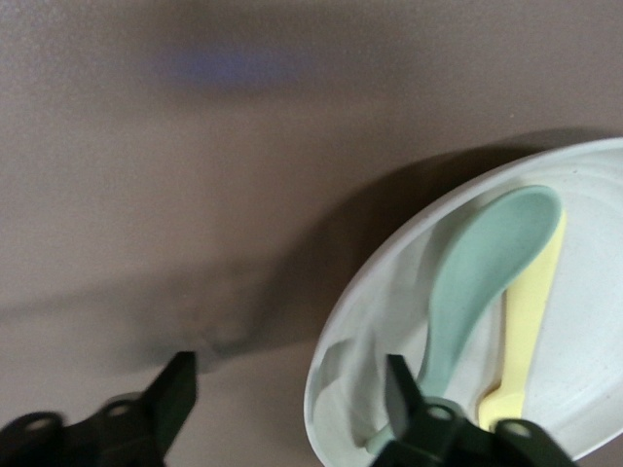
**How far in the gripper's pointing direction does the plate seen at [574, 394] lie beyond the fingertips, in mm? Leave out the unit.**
47

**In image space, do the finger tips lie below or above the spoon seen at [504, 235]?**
Below

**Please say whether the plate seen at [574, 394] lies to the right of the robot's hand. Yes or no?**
Yes

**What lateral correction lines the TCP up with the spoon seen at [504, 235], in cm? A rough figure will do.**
8 right

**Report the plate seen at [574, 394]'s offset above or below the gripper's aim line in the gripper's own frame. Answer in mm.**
32 down

